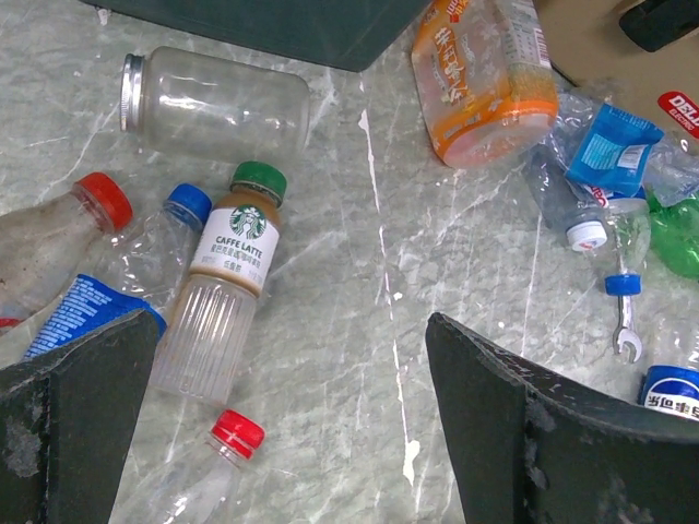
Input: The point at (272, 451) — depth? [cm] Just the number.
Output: 33.8
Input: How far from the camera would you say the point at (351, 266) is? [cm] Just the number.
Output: 39.9
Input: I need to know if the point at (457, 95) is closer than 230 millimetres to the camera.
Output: No
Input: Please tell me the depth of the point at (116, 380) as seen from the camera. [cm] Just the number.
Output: 11.3
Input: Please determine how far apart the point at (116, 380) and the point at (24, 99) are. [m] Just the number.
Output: 0.306
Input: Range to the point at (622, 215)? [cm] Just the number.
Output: 50.5
